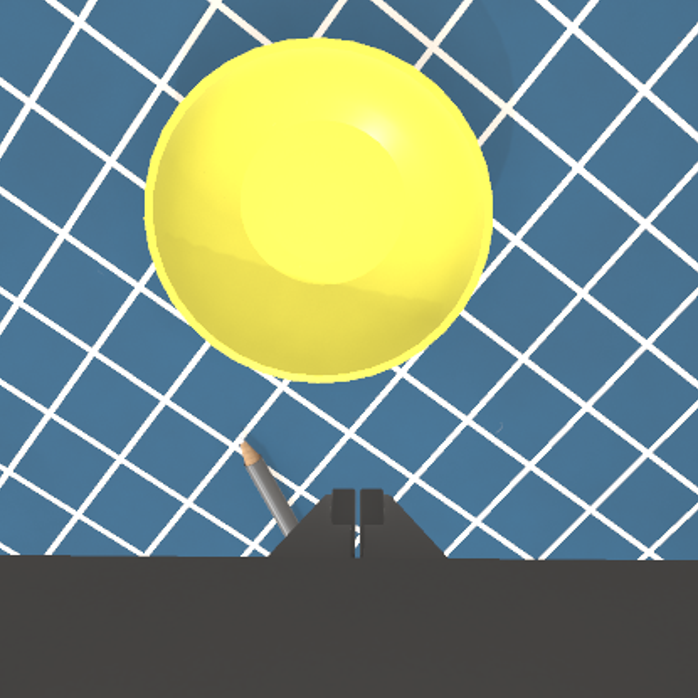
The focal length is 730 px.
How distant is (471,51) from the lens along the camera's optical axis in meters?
0.271

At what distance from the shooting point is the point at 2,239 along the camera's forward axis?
11.79 inches

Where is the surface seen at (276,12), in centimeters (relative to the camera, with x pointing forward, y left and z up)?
(26.7, 2.7, 12.6)

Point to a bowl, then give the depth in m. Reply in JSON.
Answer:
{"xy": [318, 211], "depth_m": 0.290}

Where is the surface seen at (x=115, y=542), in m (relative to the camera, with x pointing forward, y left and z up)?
(0.352, 0.110, -0.091)

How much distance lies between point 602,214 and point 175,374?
0.192 metres

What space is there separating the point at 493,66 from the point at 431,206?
5.8cm

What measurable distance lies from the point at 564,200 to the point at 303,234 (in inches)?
4.16

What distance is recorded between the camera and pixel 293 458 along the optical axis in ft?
1.098

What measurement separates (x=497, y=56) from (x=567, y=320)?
11.2 cm

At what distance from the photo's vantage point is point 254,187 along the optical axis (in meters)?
0.286

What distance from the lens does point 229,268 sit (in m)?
0.290

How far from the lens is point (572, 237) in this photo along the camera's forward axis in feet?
0.972

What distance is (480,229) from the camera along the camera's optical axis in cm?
25.9

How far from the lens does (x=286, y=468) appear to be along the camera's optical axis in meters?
0.337
